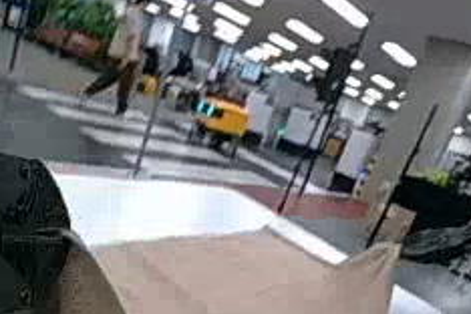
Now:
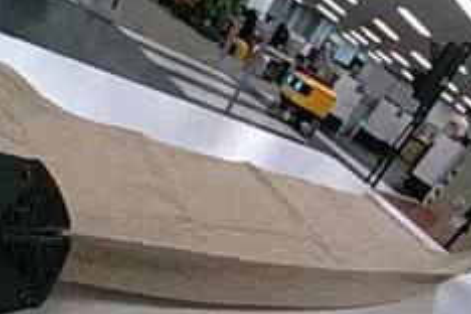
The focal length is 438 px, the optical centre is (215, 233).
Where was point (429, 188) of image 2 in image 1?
[354, 180]
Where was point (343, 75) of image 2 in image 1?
[251, 92]
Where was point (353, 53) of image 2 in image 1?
[258, 68]
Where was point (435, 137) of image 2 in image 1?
[349, 132]
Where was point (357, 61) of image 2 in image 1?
[263, 75]
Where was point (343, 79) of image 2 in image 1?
[251, 96]
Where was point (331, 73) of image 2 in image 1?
[240, 92]
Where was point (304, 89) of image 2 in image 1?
[217, 113]
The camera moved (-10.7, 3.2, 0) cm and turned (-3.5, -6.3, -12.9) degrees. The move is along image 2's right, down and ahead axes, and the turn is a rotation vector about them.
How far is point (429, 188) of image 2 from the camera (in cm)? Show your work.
Same point in image 1: (354, 180)
Lens distortion: small
Corrected for the turn = (354, 180) rotated by (3.5, 6.3, 12.9) degrees = (422, 190)
Parallax in x = 422 - 429 = -7 px, too small to triangulate
Depth by eye: about 679.6 cm
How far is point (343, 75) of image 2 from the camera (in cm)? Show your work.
Same point in image 1: (251, 92)
Lens distortion: small
Corrected for the turn = (251, 92) rotated by (3.5, 6.3, 12.9) degrees = (336, 77)
Parallax in x = 336 - 343 = -7 px, too small to triangulate
Depth by eye: about 714.6 cm
